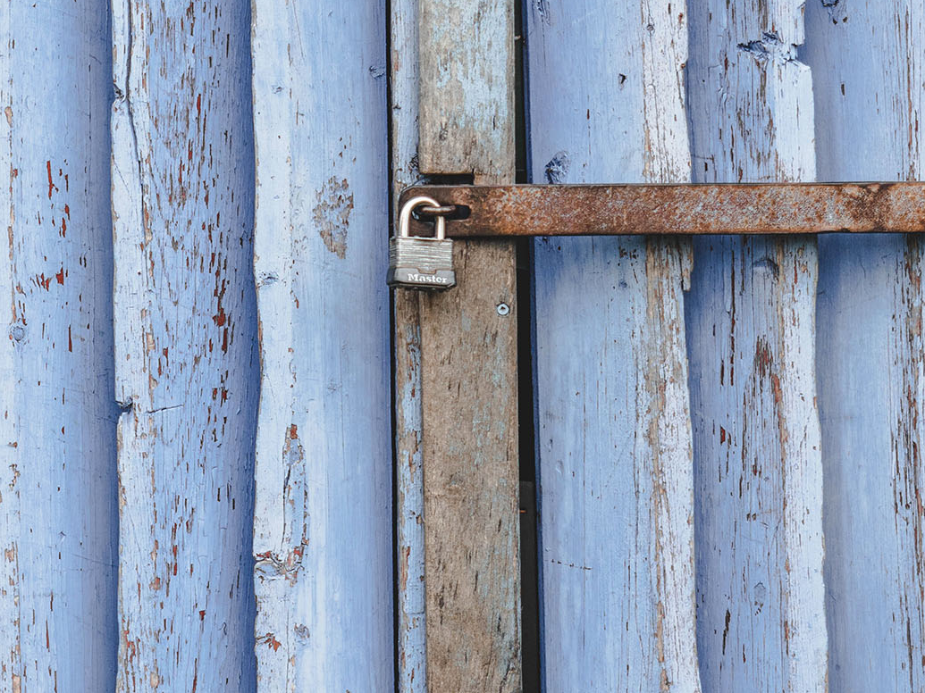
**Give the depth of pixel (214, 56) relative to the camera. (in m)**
Maybe 0.809 meters.

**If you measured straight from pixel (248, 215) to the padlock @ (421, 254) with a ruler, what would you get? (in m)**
I get 0.166 meters.

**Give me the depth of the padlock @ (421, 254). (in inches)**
It's 29.0 inches away.

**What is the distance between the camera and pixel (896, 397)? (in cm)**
The camera is 83.2 centimeters from pixel (896, 397).

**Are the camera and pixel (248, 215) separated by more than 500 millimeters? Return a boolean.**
True

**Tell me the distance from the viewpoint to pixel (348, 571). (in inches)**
Estimated at 31.7 inches.

